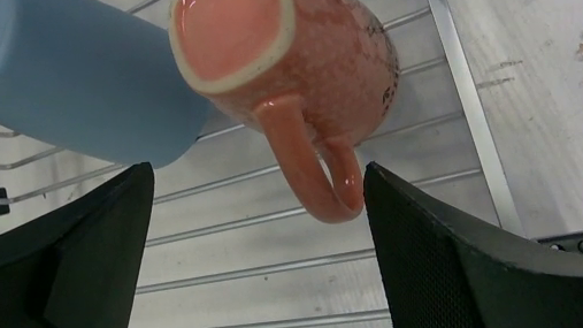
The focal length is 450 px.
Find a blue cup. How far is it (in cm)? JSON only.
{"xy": [47, 61], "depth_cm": 16.9}
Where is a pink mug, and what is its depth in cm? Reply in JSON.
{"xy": [271, 43], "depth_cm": 12.8}
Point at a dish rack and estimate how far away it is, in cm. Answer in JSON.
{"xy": [252, 285], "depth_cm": 26.3}
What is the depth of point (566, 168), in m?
0.200
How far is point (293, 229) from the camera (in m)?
0.257
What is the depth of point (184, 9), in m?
0.143
